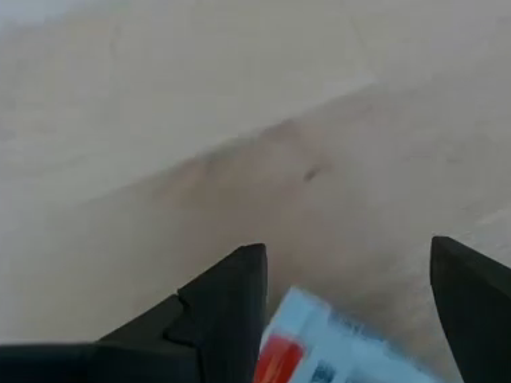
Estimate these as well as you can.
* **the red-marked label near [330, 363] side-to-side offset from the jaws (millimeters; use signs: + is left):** +4
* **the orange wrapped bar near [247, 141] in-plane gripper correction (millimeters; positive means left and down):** No orange wrapped bar visible.
